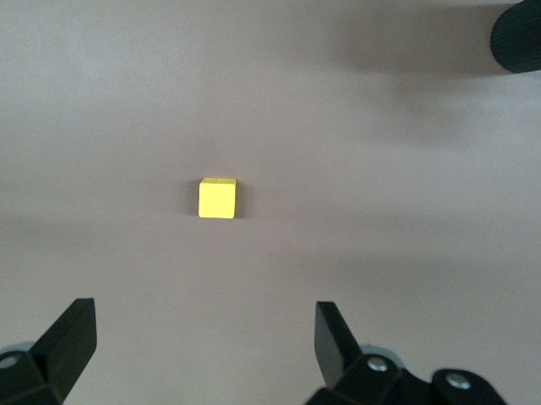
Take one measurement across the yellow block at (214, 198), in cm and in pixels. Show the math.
Real size ≈ 4.9 cm
Opposite edges: (199, 198), (235, 198)
Size in pixels = 235 - 199 = 36 px
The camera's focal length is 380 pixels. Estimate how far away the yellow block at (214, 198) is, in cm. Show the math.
Depth = focal length × real size / size in pixels = 380 × 4.9 / 36 = 51.7 cm
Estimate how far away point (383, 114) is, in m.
0.546
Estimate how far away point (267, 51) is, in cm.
54.0
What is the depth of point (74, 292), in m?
0.606
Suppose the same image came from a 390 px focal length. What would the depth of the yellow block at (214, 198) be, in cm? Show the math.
Depth = focal length × real size / size in pixels = 390 × 4.9 / 36 = 53.1 cm
